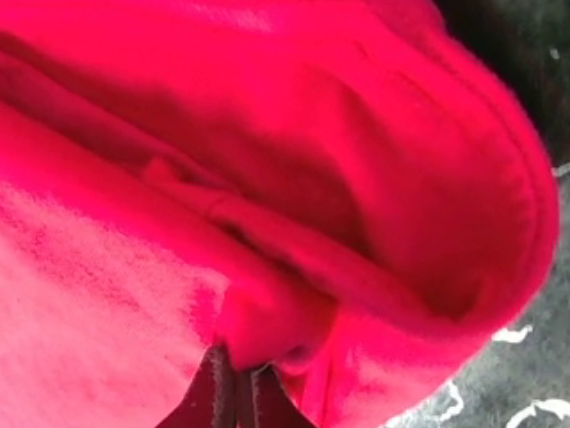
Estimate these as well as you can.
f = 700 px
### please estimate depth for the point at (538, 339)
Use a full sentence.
The z-distance from the camera to the point at (538, 339) is 156 millimetres.

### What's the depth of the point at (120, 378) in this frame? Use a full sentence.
The distance from the camera to the point at (120, 378) is 190 millimetres.

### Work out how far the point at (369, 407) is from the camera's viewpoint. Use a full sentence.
Measured from the camera, the point at (369, 407) is 153 millimetres away.

